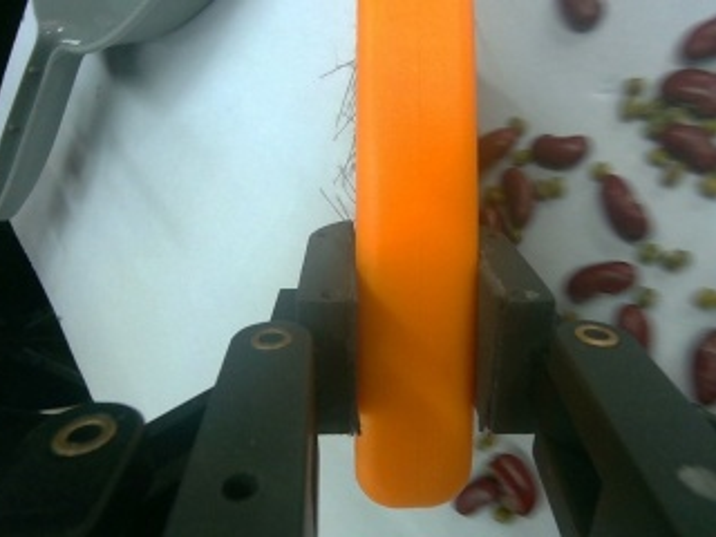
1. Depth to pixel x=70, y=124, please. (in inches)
11.9
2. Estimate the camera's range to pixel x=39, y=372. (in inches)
49.0
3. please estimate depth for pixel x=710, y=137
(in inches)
4.0
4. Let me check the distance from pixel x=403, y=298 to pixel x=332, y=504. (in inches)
4.2
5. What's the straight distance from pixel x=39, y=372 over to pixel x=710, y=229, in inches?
57.8
